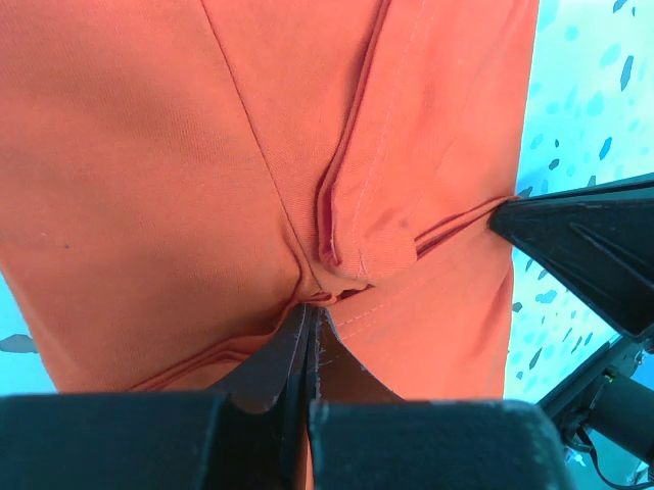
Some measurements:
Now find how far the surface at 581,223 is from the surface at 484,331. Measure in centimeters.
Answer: 8.4 cm
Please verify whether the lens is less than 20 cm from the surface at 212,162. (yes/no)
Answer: yes
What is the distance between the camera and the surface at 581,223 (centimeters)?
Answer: 17.0 cm
